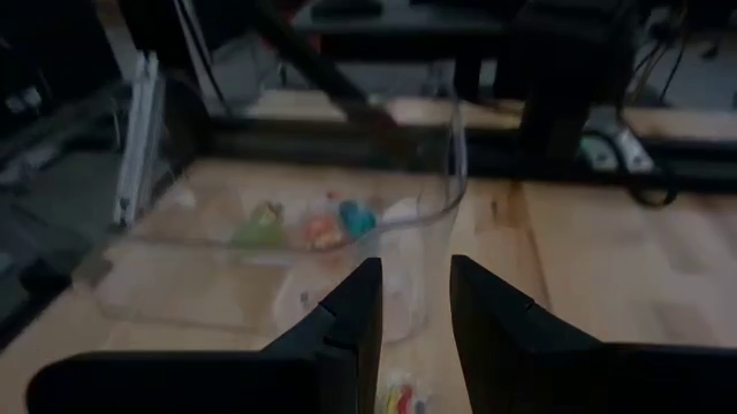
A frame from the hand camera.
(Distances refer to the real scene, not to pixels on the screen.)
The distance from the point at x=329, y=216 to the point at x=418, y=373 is 14.8 centimeters.
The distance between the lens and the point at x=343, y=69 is 64.4 centimeters.
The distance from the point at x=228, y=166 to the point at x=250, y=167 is 2.4 centimeters.
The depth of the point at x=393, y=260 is 27.5 centimeters.
